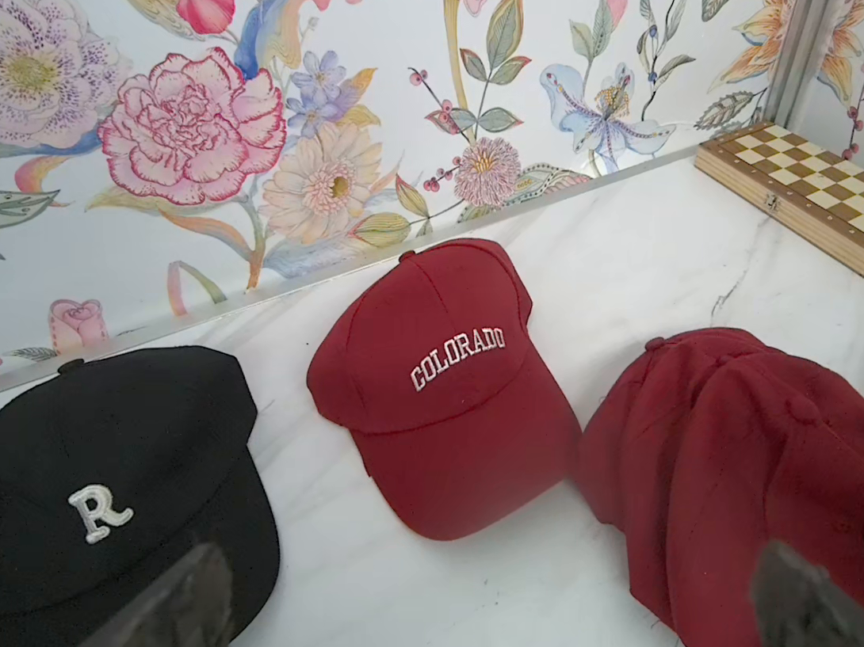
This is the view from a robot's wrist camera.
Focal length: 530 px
Operator: To keep a tool well away from the black cap near (x=112, y=473), on which side of the red cap near (x=439, y=387) should it wait, right or left in the image?
Robot: right
Operator: If I rotate the picture 90 degrees clockwise, is the gripper below or above the black cap near (x=112, y=473)?
Robot: below
